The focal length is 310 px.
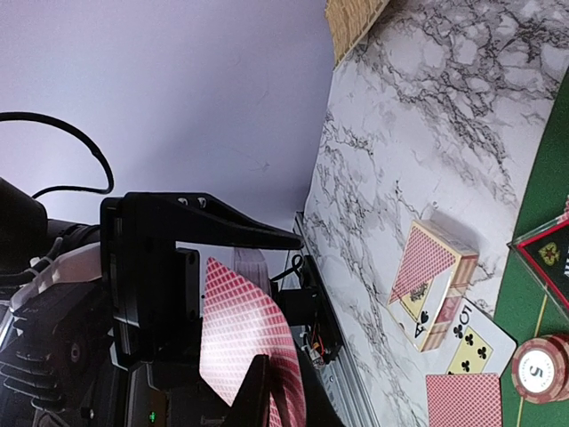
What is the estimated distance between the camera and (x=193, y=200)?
163 millimetres

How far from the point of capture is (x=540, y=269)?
4.99 inches

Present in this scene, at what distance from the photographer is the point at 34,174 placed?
19.79 inches

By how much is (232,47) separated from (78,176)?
0.391 metres

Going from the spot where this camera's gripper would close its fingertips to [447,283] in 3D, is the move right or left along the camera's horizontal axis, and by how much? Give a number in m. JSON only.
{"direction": "right", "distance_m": 0.119}

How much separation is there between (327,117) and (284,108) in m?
0.084

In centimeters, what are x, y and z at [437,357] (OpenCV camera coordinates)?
(13.4, 12.2, 21.2)

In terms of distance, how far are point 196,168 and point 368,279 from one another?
378 millimetres

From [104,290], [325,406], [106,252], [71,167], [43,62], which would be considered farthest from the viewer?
[71,167]

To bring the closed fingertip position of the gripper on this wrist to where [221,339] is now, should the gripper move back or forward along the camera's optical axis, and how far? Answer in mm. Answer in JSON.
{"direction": "forward", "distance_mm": 21}

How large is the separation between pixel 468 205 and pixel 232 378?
7.67 inches

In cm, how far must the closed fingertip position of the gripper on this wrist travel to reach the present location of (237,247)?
6.0

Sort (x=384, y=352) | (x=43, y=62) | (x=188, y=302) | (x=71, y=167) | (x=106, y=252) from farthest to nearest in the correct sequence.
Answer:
(x=71, y=167)
(x=43, y=62)
(x=384, y=352)
(x=188, y=302)
(x=106, y=252)

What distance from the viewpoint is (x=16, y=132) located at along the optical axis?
0.442m

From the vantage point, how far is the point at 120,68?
1.415ft

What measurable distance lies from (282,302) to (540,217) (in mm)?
387

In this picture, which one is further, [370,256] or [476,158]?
[370,256]

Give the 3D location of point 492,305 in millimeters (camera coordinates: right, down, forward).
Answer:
(146, 64, 166)

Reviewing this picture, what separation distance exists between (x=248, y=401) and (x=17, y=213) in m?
0.164

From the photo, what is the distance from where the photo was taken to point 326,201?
48.5 cm

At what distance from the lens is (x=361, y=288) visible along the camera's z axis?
0.359 meters

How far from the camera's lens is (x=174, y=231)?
136 millimetres

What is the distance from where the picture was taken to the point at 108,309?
4.50 inches

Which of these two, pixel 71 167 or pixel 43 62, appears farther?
pixel 71 167

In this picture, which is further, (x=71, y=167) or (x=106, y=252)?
(x=71, y=167)

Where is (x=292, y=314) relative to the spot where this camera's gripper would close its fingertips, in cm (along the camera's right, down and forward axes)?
(2.2, 11.1, 37.0)

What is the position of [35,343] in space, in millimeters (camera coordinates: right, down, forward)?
(-70, 38, 63)
